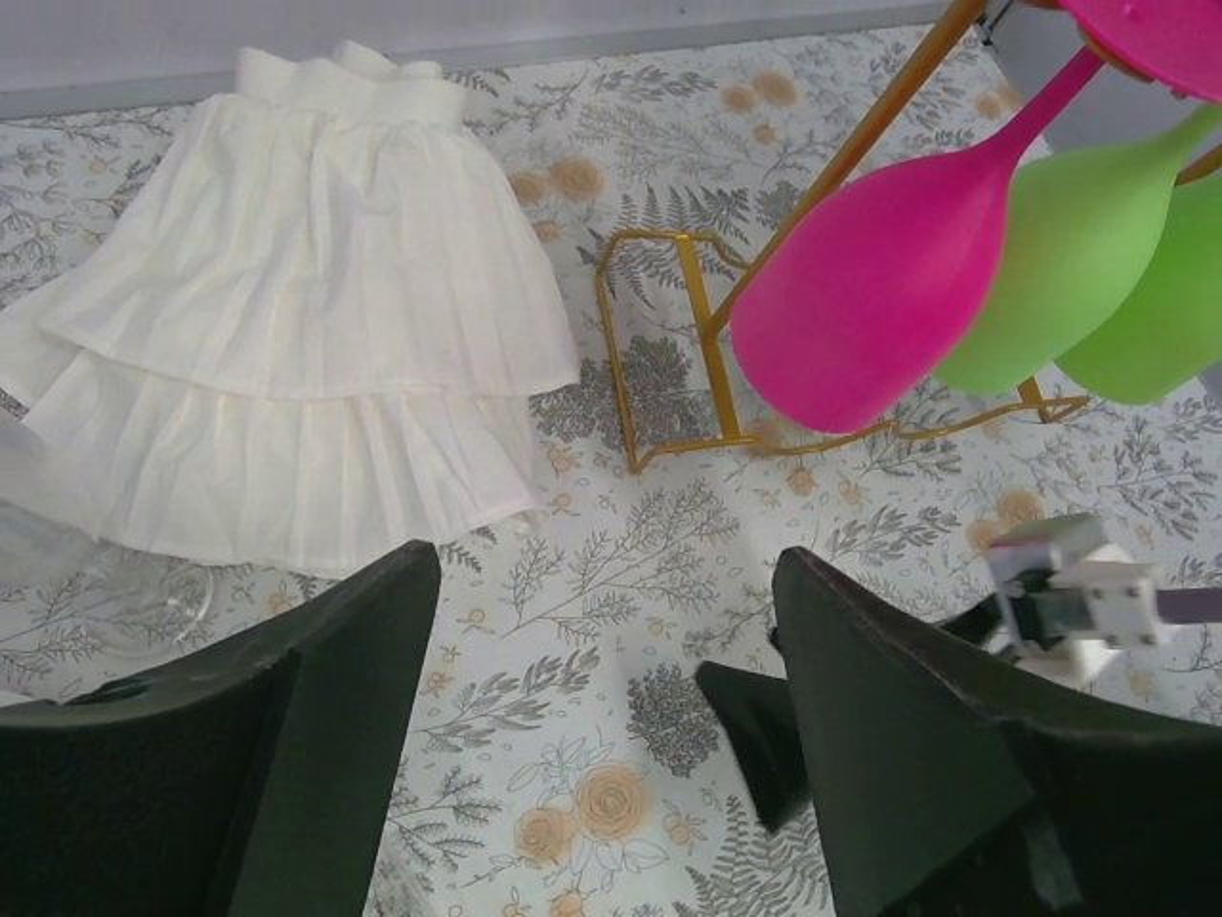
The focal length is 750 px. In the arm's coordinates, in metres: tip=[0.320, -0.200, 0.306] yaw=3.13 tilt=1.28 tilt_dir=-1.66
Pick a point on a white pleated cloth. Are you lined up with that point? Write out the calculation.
White pleated cloth: pixel (291, 363)
Where the gripper would land, going straight down: (475, 696)
Error right in the picture ≈ -0.116 m
Error up in the picture ≈ 0.170 m
Picture right, in the arm's axes = (cos(yaw), sin(yaw)) = (cos(3.13), sin(3.13)) = (-1.000, 0.012)
Picture up, in the arm's axes = (-sin(yaw), cos(yaw)) = (-0.012, -1.000)
Move = error right · picture right + error up · picture up = -0.116 · (-1.000, 0.012) + 0.170 · (-0.012, -1.000) = (0.114, -0.171) m
New position = tip + move = (0.320, -0.200) + (0.114, -0.171) = (0.434, -0.371) m
Distance to move = √(0.114² + (-0.171)²) = 0.206 m
Lined up (within 0.02 m)? 0.206 ≥ 0.02, so no
